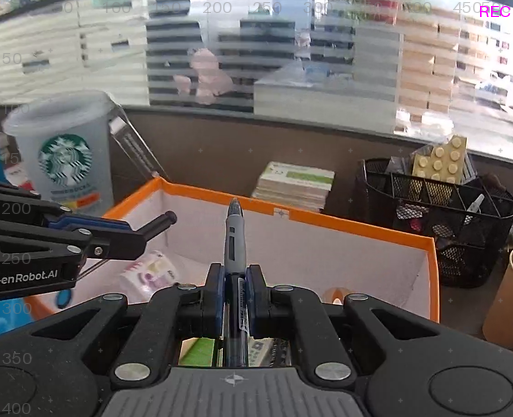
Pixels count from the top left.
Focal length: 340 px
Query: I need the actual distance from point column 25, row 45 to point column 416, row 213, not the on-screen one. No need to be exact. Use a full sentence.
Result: The distance of point column 25, row 45 from point column 416, row 213 is about 0.75 m.
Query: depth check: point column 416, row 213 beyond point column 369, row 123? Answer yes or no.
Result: No
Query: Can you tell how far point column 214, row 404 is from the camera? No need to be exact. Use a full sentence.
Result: Point column 214, row 404 appears at a camera distance of 0.05 m.
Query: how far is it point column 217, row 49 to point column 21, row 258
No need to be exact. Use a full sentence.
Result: From point column 217, row 49 to point column 21, row 258 it is 0.40 m.
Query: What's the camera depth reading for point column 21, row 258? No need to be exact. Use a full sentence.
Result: Point column 21, row 258 has a depth from the camera of 0.11 m.
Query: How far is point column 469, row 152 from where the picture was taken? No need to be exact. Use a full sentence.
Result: From the viewpoint of this photo, point column 469, row 152 is 0.38 m away.
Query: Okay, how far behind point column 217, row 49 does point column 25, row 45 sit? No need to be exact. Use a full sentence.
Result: The depth gap between point column 217, row 49 and the farther point column 25, row 45 is 0.09 m.
